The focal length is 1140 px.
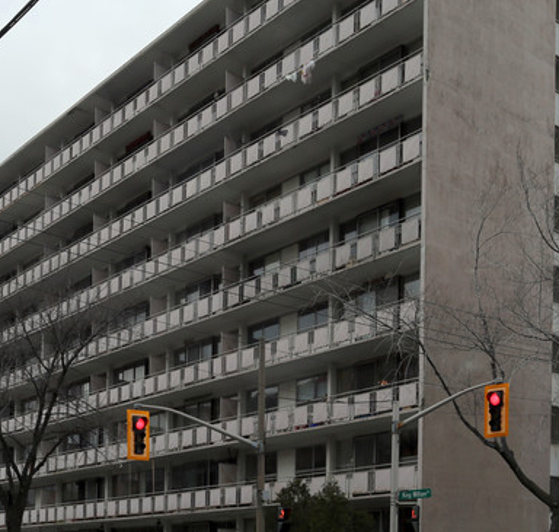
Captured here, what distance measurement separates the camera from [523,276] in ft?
121

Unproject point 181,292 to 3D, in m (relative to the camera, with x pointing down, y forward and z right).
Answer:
(1.24, 54.52, -4.67)

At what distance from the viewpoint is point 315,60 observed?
1687 inches

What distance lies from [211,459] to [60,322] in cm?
887

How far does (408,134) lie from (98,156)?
1005 inches

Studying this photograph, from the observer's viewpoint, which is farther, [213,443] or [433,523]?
[213,443]

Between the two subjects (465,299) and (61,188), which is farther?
(61,188)

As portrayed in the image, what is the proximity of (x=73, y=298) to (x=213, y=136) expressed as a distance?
1546 cm

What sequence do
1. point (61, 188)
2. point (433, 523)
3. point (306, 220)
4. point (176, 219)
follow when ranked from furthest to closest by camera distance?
point (61, 188)
point (176, 219)
point (306, 220)
point (433, 523)

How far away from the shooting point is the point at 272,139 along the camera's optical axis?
4540cm

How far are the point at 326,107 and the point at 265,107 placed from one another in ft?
17.9

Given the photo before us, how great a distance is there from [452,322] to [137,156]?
24.0m

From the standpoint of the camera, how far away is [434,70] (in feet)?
125

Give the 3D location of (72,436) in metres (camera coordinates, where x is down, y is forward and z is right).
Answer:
(8.89, 60.18, -10.80)

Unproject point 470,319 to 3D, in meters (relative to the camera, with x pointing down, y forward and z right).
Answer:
(1.80, 37.68, 6.40)

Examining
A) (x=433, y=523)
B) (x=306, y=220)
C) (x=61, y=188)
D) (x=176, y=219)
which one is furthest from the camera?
(x=61, y=188)

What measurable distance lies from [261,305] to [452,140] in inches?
461

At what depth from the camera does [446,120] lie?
38418 mm

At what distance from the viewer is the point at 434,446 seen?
36662mm

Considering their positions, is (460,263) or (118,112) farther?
(118,112)

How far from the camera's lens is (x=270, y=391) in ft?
152

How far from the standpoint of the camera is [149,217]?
5443 cm

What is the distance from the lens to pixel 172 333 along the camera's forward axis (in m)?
51.7
